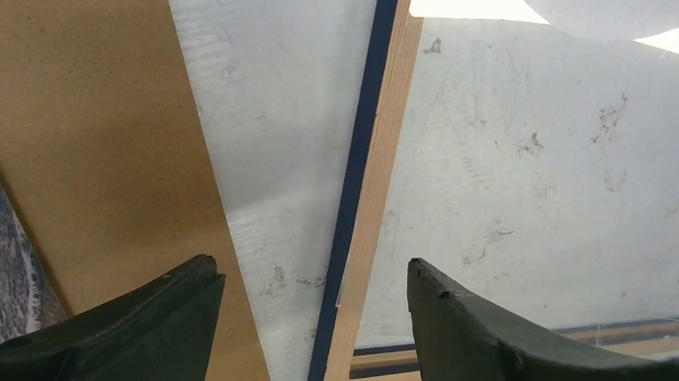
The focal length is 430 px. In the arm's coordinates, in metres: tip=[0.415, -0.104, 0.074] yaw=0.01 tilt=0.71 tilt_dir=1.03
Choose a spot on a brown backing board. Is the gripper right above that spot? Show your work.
Brown backing board: at (55, 45)
Going straight down, the gripper lands at: (262, 216)
Error right in the picture: about -0.075 m
Error up in the picture: about 0.074 m
Picture right, in the arm's axes = (cos(yaw), sin(yaw)) = (cos(0.01), sin(0.01)) = (1.000, 0.010)
Picture up, in the arm's axes = (-sin(yaw), cos(yaw)) = (-0.010, 1.000)
Move = error right * picture right + error up * picture up = -0.075 * (1.000, 0.010) + 0.074 * (-0.010, 1.000) = (-0.076, 0.073) m
Goal = tip + move = (0.415, -0.104) + (-0.076, 0.073) = (0.339, -0.031) m
Length of the move = sqrt((-0.076)^2 + 0.073^2) = 0.105 m
Lined up (within 0.02 m)? 0.105 >= 0.02, so no
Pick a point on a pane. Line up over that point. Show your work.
Pane: at (567, 195)
Going straight down, the gripper lands at: (262, 216)
Error right in the picture: about 0.212 m
Error up in the picture: about -0.010 m (as if seen from straight overhead; perspective puts the point's pixel above the landing spot)
Picture right, in the arm's axes = (cos(yaw), sin(yaw)) = (cos(0.01), sin(0.01)) = (1.000, 0.010)
Picture up, in the arm's axes = (-sin(yaw), cos(yaw)) = (-0.010, 1.000)
Move = error right * picture right + error up * picture up = 0.212 * (1.000, 0.010) + (-0.010) * (-0.010, 1.000) = (0.212, -0.008) m
Goal = tip + move = (0.415, -0.104) + (0.212, -0.008) = (0.627, -0.112) m
Length of the move = sqrt(0.212^2 + (-0.008)^2) = 0.212 m
Lined up before the move (within 0.02 m)? 0.212 >= 0.02, so no
